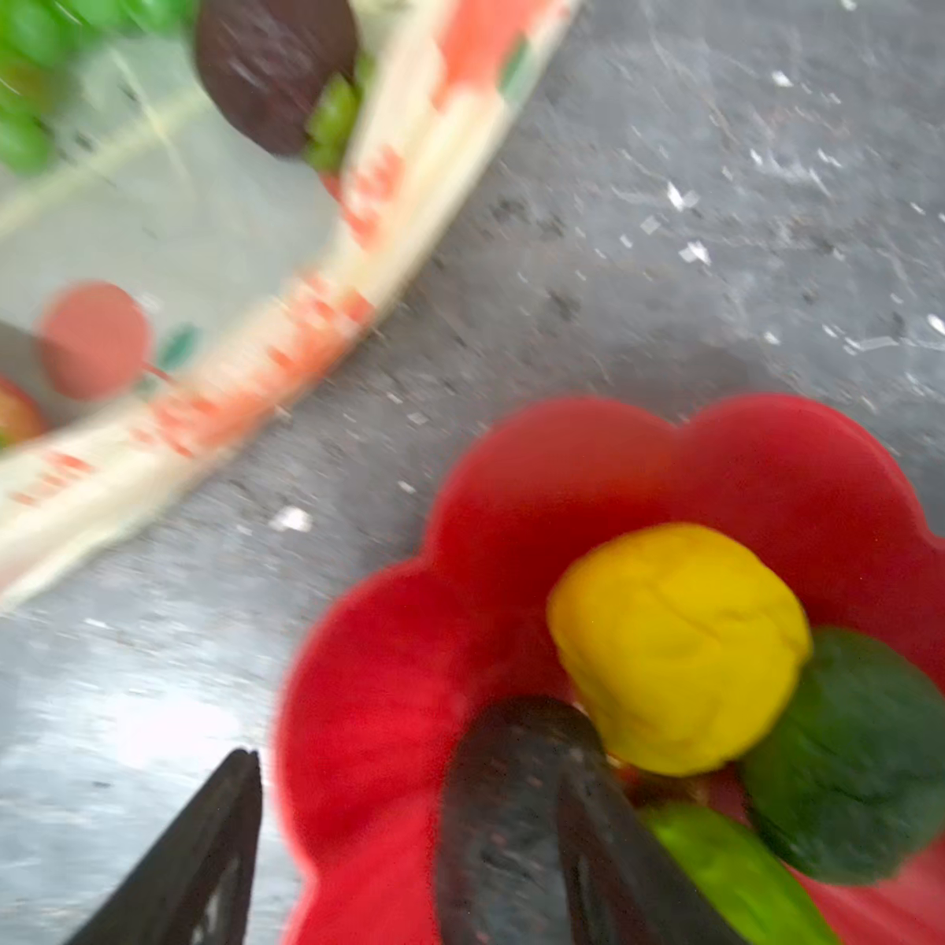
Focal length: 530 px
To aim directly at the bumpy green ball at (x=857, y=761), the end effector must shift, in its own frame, down.
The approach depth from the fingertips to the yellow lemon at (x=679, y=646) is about 4.8cm.
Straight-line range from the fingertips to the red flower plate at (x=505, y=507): 9.2cm.
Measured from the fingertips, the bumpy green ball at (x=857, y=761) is 14.9cm away.
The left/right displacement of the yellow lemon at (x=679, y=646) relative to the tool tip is 7.6cm right.
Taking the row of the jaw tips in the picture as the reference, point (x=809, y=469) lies above it.
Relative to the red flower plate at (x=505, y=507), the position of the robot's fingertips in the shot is lower.
